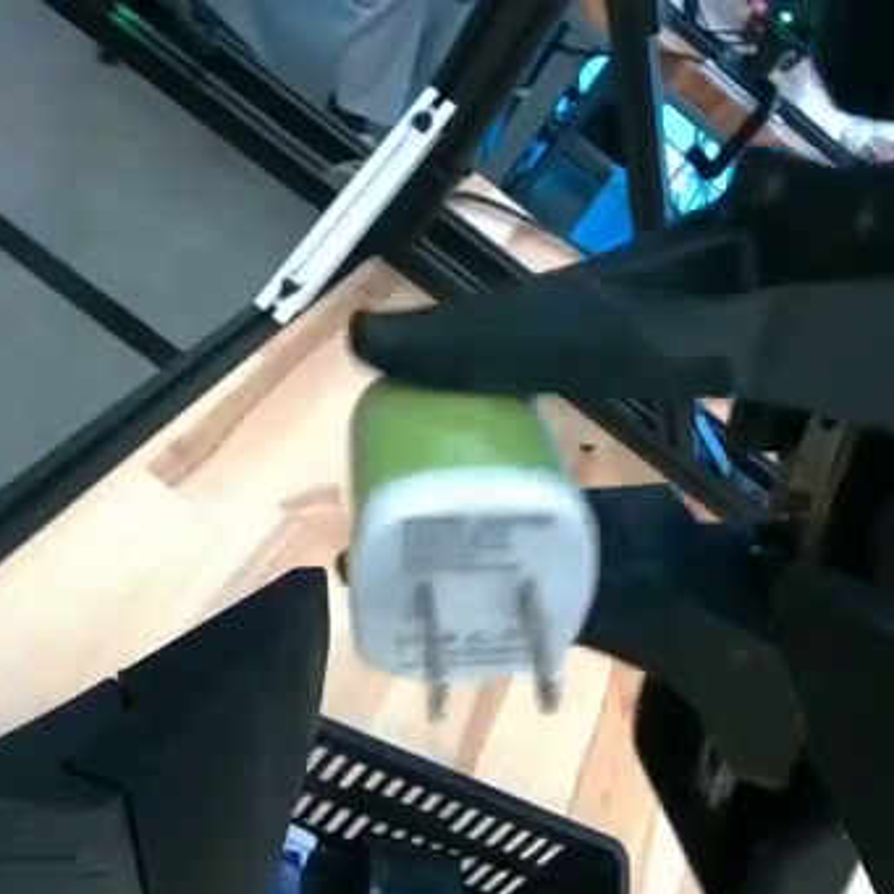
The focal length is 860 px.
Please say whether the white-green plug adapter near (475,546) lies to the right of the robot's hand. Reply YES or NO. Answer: NO
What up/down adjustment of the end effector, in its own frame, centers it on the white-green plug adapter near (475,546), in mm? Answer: 12 millimetres up
